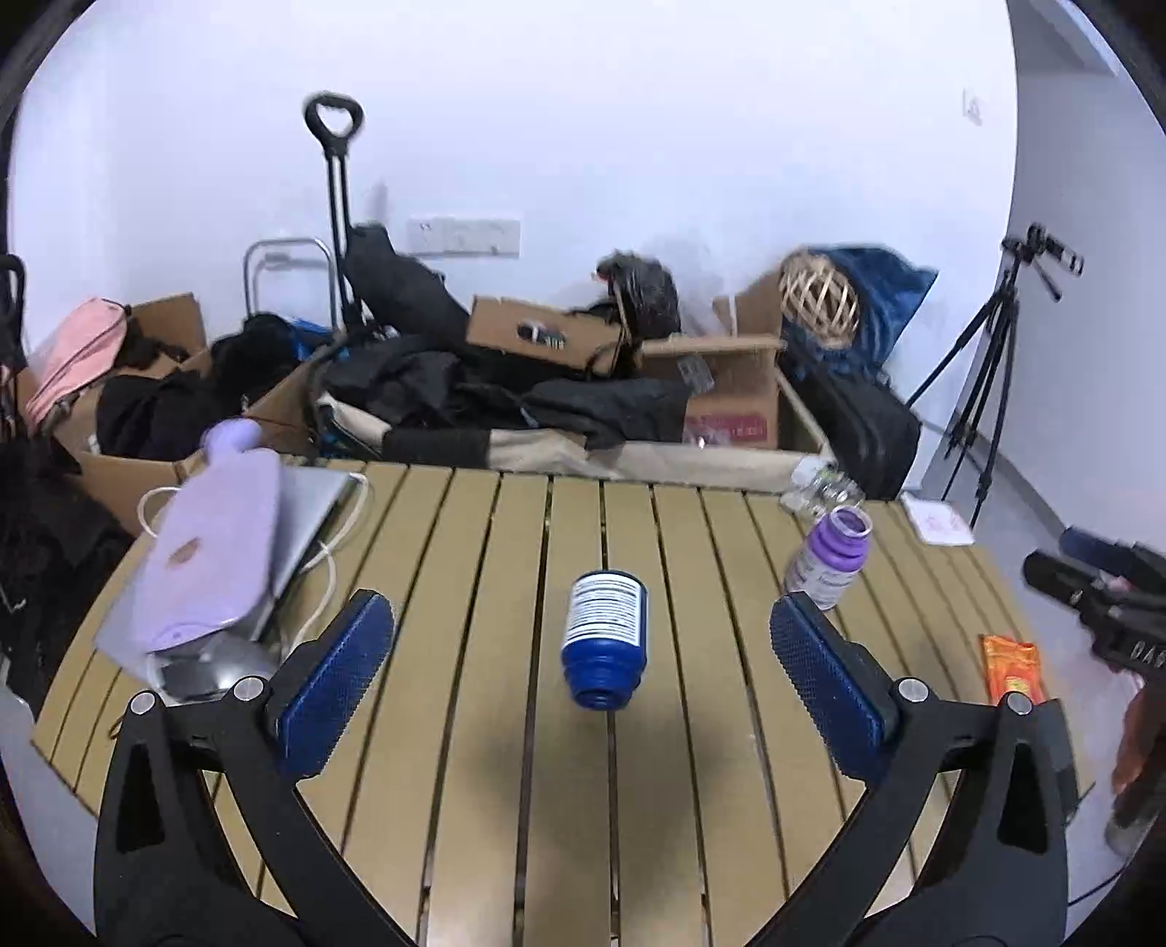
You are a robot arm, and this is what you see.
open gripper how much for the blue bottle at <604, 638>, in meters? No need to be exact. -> Measured across, the blue bottle at <604, 638> comes to 0.06m.
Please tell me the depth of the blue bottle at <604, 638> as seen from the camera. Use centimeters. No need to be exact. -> The range from the camera to the blue bottle at <604, 638> is 27cm.
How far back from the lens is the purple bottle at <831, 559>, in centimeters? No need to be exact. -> The purple bottle at <831, 559> is at a depth of 34cm.
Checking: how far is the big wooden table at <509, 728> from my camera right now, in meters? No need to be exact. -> Measured from the camera, the big wooden table at <509, 728> is 0.28m away.
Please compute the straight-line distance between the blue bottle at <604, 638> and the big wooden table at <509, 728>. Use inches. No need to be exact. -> The distance of the blue bottle at <604, 638> from the big wooden table at <509, 728> is about 4in.
